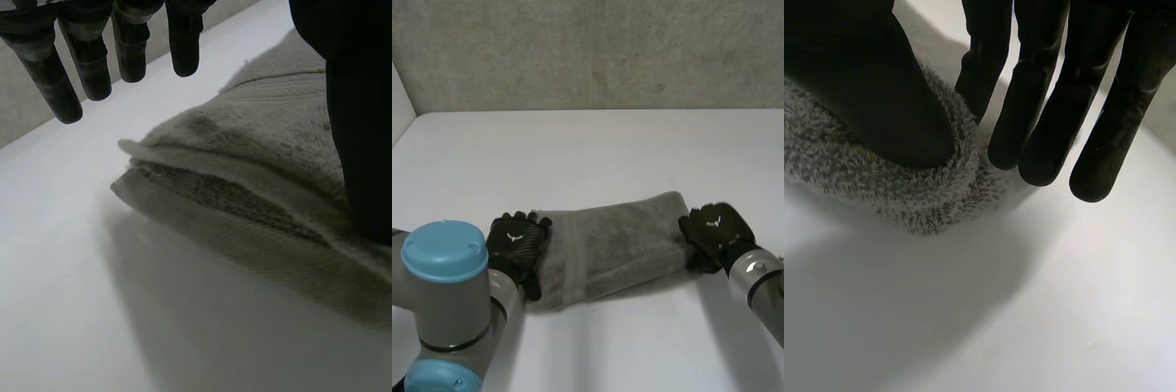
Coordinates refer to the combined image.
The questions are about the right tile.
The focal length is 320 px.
Operator: I'd like the distance from the camera to pixel <1161, 101>. Reply in plain English.
Robot: It's roughly 56.6cm from the lens.
Operator: distance pixel <1144, 129> and pixel <1163, 161>
Reply in plain English.
Robot: I get 10.1cm.
Operator: Camera distance of pixel <1163, 161>? Reply in plain English.
Robot: 50.7cm.
Operator: Need depth of pixel <1144, 129> from the camera. Reply in plain English.
Robot: Maybe 58.1cm.
Operator: From where this photo was taken, how far away is pixel <1155, 111>? Reply in plain English.
Robot: 57.8cm, roughly.
Operator: What distance separates pixel <1159, 128> from the camera? Reply in plain English.
Robot: 58.2cm from the camera.
Operator: Are the camera and pixel <1169, 145> separated by more than 100cm?
Robot: No
Operator: Quick one: depth of pixel <1172, 152>? Reply in plain English.
Robot: It's roughly 57.2cm from the lens.
